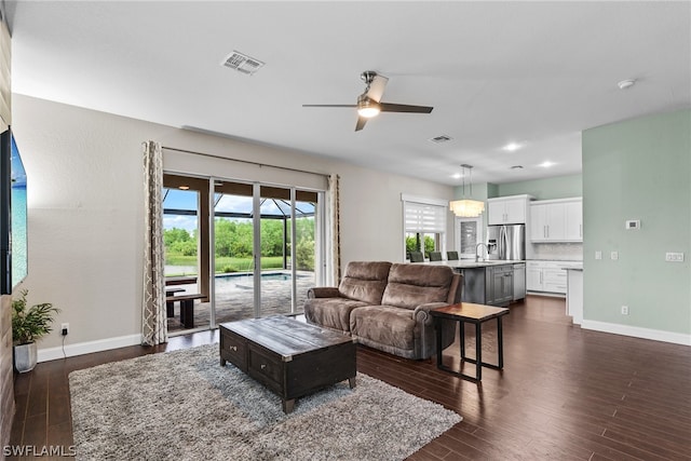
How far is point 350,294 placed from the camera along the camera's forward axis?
4.97 metres

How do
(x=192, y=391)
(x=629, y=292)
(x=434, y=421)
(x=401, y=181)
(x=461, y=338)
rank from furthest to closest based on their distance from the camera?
(x=401, y=181) > (x=629, y=292) > (x=461, y=338) > (x=192, y=391) > (x=434, y=421)

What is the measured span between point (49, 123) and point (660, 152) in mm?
7357

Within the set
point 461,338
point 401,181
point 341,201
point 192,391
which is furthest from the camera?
point 401,181

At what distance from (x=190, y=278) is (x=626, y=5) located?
6.29m

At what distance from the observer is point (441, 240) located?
9.64m

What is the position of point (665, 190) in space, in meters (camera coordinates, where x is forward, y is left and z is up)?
(4.37, -4.05, 0.51)

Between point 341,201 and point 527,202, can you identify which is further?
point 527,202

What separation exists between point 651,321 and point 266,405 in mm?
4883

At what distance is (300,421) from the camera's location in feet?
7.95

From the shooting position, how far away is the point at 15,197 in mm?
2391

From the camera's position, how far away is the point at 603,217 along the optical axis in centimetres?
488

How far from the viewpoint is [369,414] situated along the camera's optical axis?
8.25 feet

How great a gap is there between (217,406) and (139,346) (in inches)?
90.5

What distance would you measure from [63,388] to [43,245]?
166cm

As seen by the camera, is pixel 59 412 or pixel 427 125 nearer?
pixel 59 412

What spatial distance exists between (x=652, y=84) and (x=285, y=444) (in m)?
4.73

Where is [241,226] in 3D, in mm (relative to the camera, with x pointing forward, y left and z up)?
(5699, 1719, 71)

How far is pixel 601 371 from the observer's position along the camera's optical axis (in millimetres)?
3354

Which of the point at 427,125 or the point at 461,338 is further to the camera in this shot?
the point at 427,125

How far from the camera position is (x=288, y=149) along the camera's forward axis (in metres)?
6.01

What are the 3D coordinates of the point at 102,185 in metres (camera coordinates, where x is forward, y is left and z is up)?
(4.18, 2.95, 0.55)

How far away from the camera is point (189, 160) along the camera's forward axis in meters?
4.96
